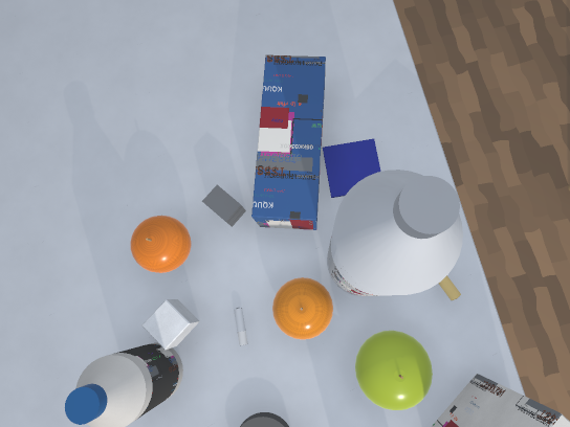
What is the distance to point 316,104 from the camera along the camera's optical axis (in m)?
0.473

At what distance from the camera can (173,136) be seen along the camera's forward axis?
556 millimetres

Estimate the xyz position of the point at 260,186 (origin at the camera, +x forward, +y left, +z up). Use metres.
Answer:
(0.458, 0.028, 0.030)

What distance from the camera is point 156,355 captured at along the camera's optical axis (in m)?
0.444

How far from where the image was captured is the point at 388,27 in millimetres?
565

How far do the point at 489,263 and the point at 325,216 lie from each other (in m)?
1.023

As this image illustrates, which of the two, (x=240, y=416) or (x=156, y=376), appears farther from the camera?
(x=240, y=416)

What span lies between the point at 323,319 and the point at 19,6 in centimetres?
63.9

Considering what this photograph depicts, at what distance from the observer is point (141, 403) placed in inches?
15.01

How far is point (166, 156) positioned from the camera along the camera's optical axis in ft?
1.806

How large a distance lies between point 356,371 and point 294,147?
260 millimetres

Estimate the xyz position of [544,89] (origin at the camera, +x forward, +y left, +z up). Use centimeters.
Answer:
(141.5, -93.3, 44.7)

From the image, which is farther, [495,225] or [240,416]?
[495,225]

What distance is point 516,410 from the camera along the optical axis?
1.136 ft

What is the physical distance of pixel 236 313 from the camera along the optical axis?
1.605 feet

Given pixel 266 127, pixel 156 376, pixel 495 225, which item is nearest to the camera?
pixel 156 376

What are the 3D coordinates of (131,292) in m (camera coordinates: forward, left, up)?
(0.515, 0.196, -0.101)

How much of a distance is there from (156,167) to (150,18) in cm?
23.0

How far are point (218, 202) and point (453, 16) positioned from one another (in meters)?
1.439

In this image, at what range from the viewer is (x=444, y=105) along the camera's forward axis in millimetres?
1433

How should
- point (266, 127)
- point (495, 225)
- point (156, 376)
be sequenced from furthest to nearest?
1. point (495, 225)
2. point (266, 127)
3. point (156, 376)

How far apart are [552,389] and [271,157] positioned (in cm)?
129.0
